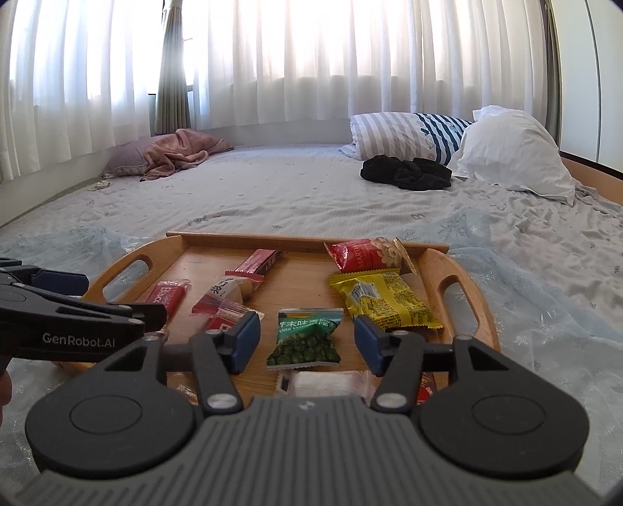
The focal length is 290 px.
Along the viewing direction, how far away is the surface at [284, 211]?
51.4 centimetres

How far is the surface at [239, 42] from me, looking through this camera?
135.1 centimetres

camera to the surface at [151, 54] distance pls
123.1 centimetres

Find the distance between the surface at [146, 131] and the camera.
132.1 centimetres

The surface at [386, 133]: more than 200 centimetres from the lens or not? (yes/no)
no

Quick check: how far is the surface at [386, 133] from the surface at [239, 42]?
107.0 centimetres

